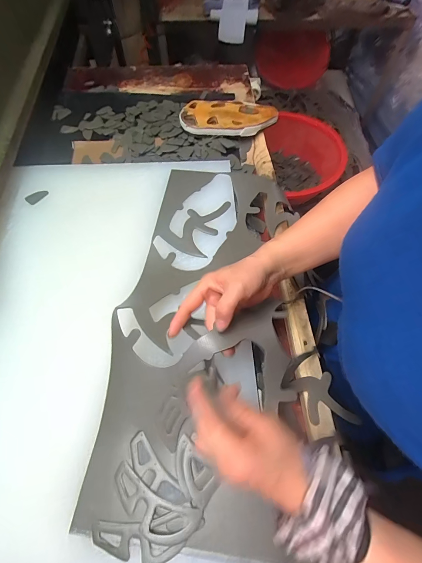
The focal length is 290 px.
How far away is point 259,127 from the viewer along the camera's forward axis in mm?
627

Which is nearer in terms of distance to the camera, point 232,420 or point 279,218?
point 232,420

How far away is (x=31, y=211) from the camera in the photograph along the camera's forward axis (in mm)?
485

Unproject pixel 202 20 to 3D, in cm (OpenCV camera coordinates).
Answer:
(-3.6, -110.7, 122.0)

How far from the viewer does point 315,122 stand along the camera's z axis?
1110mm

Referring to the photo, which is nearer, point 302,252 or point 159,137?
point 302,252

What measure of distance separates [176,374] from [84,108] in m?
0.655

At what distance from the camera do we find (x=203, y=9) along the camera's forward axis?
125.6cm

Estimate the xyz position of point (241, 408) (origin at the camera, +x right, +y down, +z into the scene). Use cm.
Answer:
(2.8, 11.5, 26.2)

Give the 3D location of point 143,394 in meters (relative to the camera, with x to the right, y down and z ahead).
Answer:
(-0.080, 0.134, 0.341)

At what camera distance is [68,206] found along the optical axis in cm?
50.3

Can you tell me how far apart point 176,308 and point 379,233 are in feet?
0.824

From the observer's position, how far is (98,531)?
0.957ft

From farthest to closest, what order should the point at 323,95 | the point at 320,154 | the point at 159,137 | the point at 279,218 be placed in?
the point at 323,95 → the point at 320,154 → the point at 159,137 → the point at 279,218

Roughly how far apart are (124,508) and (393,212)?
0.387 m

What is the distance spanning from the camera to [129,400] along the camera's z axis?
1.131ft

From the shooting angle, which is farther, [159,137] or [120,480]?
[159,137]

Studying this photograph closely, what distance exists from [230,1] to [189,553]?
1.806 metres

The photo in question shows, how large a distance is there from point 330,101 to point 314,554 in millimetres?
1644

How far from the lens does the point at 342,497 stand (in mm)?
236

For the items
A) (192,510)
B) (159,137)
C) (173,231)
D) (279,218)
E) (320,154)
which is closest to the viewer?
(192,510)

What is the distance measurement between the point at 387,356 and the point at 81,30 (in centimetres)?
106.7

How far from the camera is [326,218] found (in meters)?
0.364
